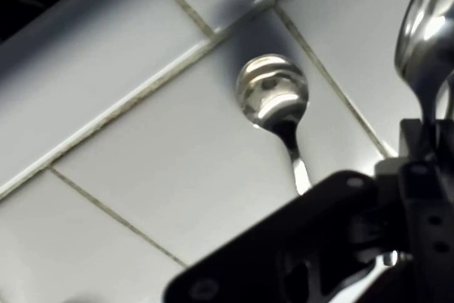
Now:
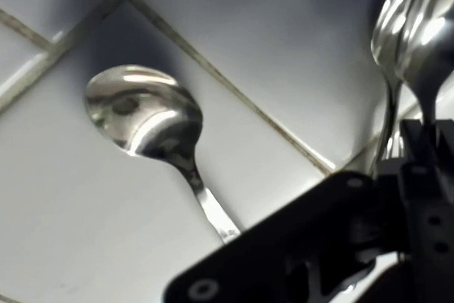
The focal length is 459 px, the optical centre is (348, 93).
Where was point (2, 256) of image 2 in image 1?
[142, 194]
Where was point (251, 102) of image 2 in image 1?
[342, 94]
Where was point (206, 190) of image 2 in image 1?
[299, 160]
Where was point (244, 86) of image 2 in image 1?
[340, 81]
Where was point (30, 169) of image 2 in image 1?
[178, 127]
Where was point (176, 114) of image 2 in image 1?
[294, 95]
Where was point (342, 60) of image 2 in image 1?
hidden
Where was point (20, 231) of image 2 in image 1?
[158, 175]
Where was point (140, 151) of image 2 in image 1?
[262, 122]
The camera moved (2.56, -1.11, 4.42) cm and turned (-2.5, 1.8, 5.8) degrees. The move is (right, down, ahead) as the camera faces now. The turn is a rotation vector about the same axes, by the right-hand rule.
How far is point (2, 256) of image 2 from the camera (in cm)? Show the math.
Match in image 1: (142, 194)
Lens distortion: small
Corrected for the turn = (142, 194) rotated by (2.5, -1.8, -5.8) degrees = (137, 196)
Disparity in x = 137 - 2 = 135 px
Pixels from centre = 137 - 348 = -211 px
Depth = (focal length * move right - pixels from centre * move ahead) / disparity = (459 * 2.56 - (-211) * 4.42) / 135 = (1175.04 - (-932.62)) / 135 = 2107.66 / 135 = 15.6 cm
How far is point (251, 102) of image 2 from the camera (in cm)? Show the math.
Match in image 1: (342, 94)
Lens distortion: small
Corrected for the turn = (342, 94) rotated by (2.5, -1.8, -5.8) degrees = (327, 75)
Disparity in x = 327 - 251 = 76 px
Pixels from centre = 327 - 348 = -21 px
Depth = (focal length * move right - pixels from centre * move ahead) / disparity = (459 * 2.56 - (-21) * 4.42) / 76 = (1175.04 - (-92.82)) / 76 = 1267.86 / 76 = 16.7 cm
